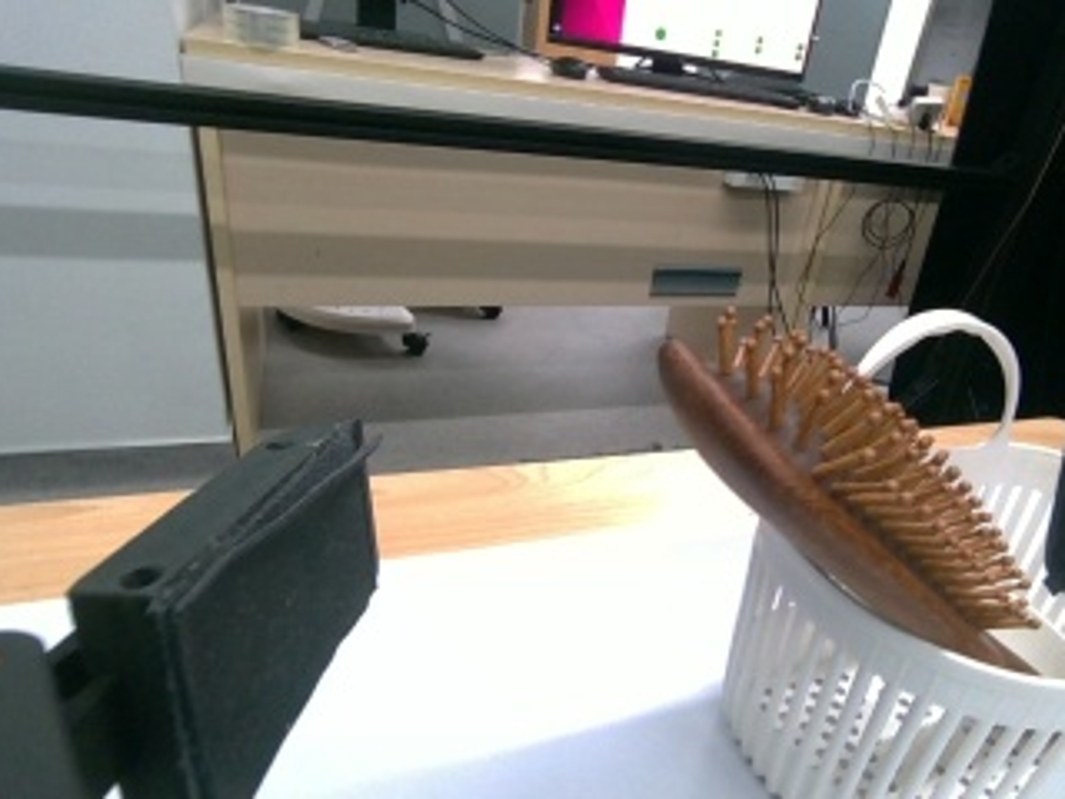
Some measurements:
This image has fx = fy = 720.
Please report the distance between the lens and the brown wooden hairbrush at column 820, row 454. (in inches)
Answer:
It's about 6.5 in away.
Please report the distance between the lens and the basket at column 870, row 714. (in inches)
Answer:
It's about 8.4 in away.
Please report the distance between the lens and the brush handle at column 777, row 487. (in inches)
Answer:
It's about 6.0 in away.
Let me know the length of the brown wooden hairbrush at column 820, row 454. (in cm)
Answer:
It comes to about 10.4 cm.
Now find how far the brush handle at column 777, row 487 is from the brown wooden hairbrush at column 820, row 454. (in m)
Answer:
It comes to 0.018 m.
